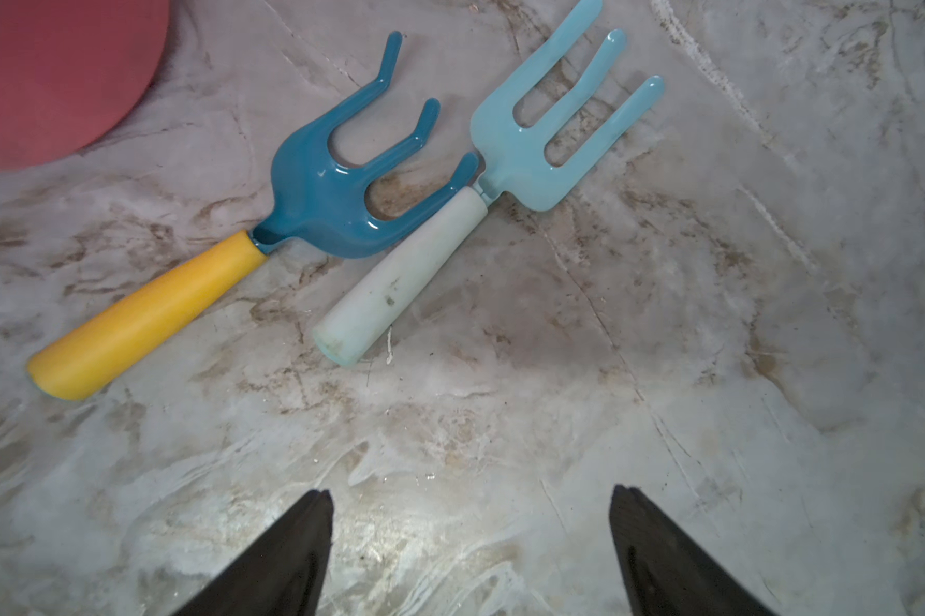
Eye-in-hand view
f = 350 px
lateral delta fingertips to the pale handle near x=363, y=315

0.053 m left

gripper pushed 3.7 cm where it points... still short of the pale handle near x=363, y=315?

Yes

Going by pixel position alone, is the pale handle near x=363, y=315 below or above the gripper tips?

Above

